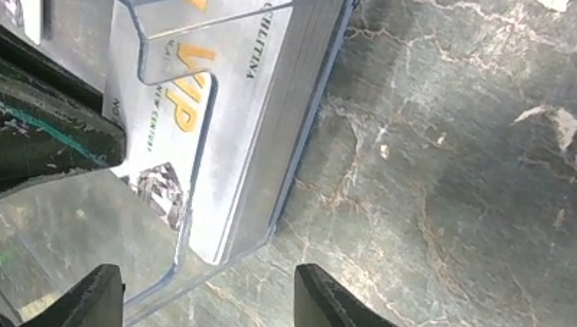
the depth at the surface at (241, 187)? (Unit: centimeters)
Approximately 16.5 centimeters.

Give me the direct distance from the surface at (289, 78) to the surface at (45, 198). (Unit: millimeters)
About 207 millimeters apart.

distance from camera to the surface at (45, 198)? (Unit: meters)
Estimated at 0.310 meters.

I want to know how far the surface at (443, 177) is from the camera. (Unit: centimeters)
Roughly 14.8 centimeters.

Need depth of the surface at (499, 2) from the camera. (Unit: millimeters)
Its depth is about 127 millimeters.

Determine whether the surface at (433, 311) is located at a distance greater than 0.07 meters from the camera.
yes

